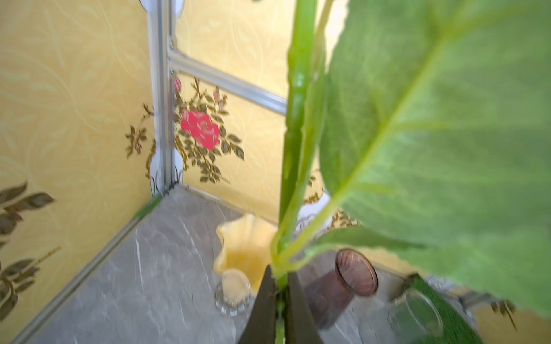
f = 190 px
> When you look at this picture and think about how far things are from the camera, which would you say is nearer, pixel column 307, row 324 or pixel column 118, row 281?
pixel column 307, row 324
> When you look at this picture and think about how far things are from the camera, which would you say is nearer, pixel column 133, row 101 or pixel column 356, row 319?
pixel column 133, row 101
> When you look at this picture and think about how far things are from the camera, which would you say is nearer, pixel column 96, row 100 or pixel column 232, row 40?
pixel column 96, row 100
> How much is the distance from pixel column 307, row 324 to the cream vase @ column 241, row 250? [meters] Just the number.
0.404
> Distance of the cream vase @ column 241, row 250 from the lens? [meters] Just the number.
0.433
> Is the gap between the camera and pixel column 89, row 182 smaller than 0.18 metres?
no
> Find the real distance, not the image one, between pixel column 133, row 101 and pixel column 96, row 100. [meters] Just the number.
0.090
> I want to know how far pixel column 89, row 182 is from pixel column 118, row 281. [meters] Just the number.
0.225
